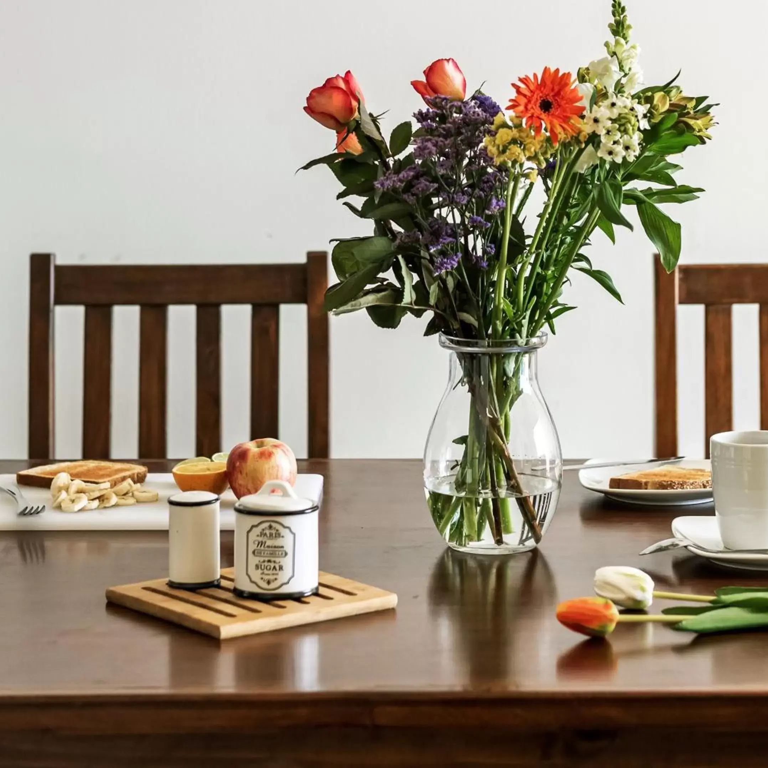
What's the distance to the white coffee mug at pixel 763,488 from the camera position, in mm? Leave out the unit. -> 1523
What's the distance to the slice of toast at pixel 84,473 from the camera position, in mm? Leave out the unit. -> 1869
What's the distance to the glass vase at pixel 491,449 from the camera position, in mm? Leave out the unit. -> 1544
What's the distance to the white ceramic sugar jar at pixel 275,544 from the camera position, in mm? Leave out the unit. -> 1422
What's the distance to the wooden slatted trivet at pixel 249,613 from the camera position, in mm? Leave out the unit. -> 1391
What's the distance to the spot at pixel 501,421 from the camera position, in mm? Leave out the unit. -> 1547
